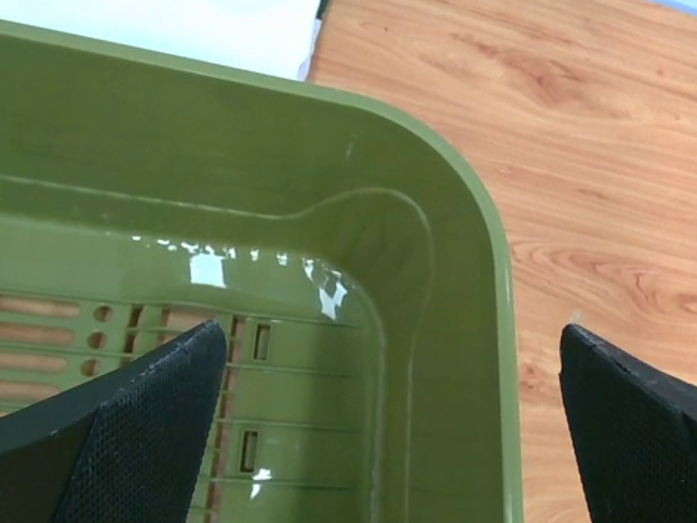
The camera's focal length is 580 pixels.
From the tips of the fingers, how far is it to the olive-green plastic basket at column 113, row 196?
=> The gap is 23.9 cm.
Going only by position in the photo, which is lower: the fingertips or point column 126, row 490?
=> Point column 126, row 490 is lower in the photo.
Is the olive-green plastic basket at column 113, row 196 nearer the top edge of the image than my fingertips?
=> Yes.
